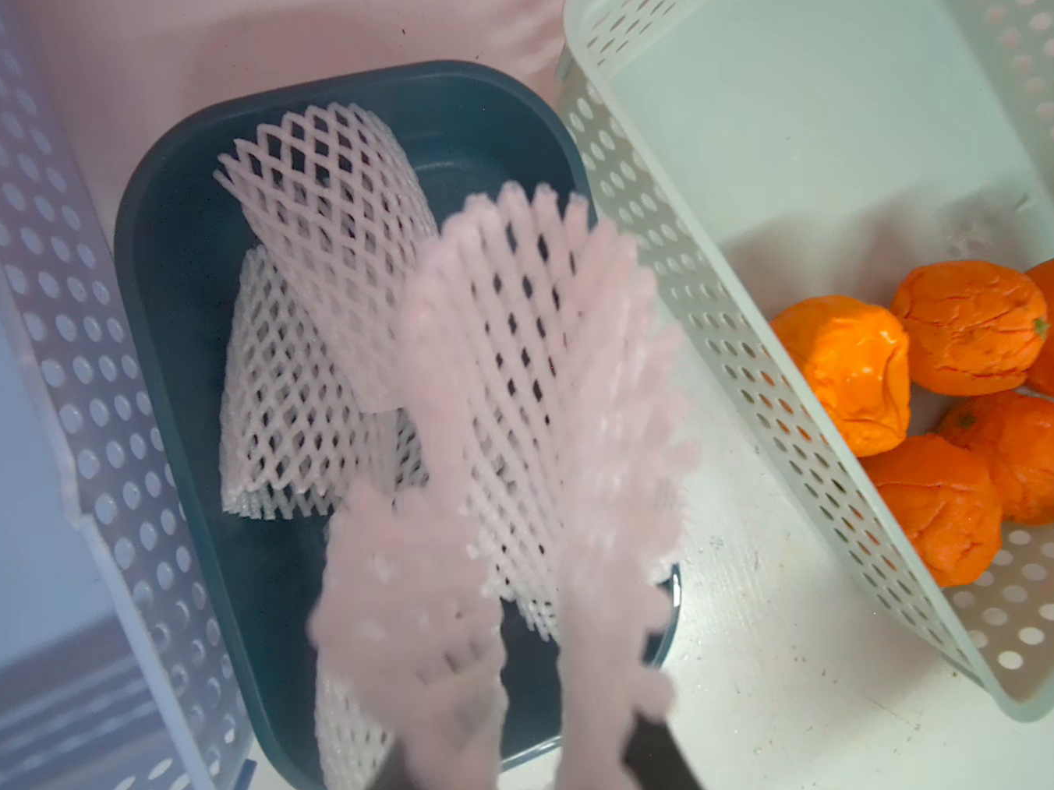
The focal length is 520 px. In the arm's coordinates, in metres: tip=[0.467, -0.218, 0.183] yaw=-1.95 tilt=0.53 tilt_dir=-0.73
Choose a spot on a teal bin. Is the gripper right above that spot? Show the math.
Teal bin: pixel (479, 135)
Where the gripper would land: (532, 642)
Gap right in the image ~ 0.002 m
Gap up in the image ~ 0.140 m
Image right, in the arm's axes = (cos(yaw), sin(yaw)) = (cos(-1.95), sin(-1.95)) = (-0.370, -0.929)
Image up, in the arm's axes = (-sin(yaw), cos(yaw)) = (0.929, -0.370)
Move = gap right * image right + gap up * image up = 0.002 * (-0.370, -0.929) + 0.140 * (0.929, -0.370) = (0.129, -0.054) m
New position = tip + move = (0.467, -0.218) + (0.129, -0.054) = (0.596, -0.272) m
Distance to move = sqrt(0.129**2 + (-0.054)**2) = 0.140 m
Lined up (within 0.02 m)? 0.140 >= 0.02, so no
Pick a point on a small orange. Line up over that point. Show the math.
Small orange: pixel (843, 340)
Where the gripper would land: (532, 642)
Gap right in the image ~ 0.160 m
Gap up in the image ~ 0.056 m
Image right, in the arm's axes = (cos(yaw), sin(yaw)) = (cos(-1.95), sin(-1.95)) = (-0.370, -0.929)
Image up, in the arm's axes = (-sin(yaw), cos(yaw)) = (0.929, -0.370)
Move = gap right * image right + gap up * image up = 0.160 * (-0.370, -0.929) + 0.056 * (0.929, -0.370) = (-0.007, -0.169) m
New position = tip + move = (0.467, -0.218) + (-0.007, -0.169) = (0.460, -0.387) m
Distance to move = sqrt((-0.007)**2 + (-0.169)**2) = 0.169 m
Lined up before moving (within 0.02 m)? 0.169 >= 0.02, so no
